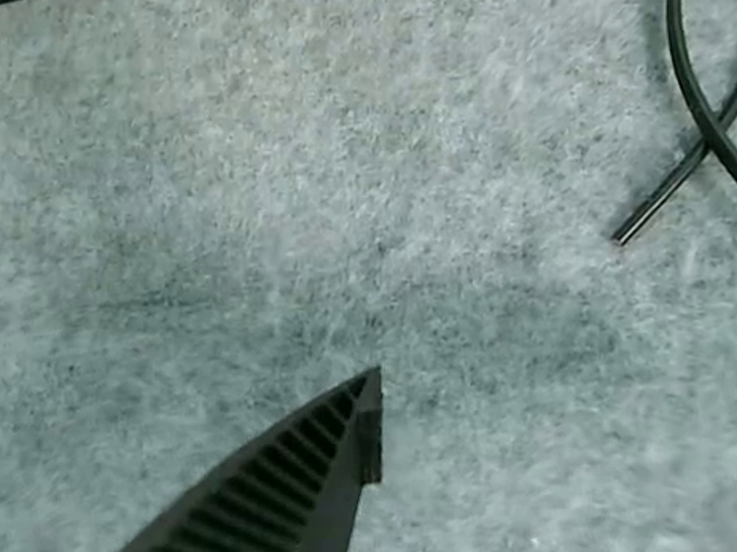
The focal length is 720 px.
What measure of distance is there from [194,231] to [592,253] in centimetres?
9.9

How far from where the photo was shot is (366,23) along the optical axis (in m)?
0.185

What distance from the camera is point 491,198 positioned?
0.168 metres

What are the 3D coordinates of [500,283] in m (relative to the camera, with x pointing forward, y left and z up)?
(0.165, -0.031, -0.002)

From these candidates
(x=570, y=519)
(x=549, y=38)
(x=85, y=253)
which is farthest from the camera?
(x=85, y=253)

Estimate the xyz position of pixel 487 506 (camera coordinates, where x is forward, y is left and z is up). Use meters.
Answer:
(0.156, -0.026, -0.050)

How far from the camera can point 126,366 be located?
0.609 ft

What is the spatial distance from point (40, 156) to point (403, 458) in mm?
128

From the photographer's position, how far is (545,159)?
0.547ft

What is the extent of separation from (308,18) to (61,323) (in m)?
0.102

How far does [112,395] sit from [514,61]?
5.10 inches

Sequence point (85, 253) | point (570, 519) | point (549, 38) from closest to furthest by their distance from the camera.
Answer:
1. point (570, 519)
2. point (549, 38)
3. point (85, 253)

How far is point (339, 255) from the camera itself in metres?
0.176

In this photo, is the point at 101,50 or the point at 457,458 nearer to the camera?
the point at 457,458

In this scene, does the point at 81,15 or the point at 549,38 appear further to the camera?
the point at 81,15

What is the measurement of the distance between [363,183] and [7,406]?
109mm

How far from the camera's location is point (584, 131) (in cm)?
16.6

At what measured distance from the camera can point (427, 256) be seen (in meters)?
0.170

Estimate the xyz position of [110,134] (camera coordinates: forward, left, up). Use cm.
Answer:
(19.8, 6.9, 3.8)

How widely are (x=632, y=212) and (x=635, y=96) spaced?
28 mm

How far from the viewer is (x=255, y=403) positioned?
175 millimetres

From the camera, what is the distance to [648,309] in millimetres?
155
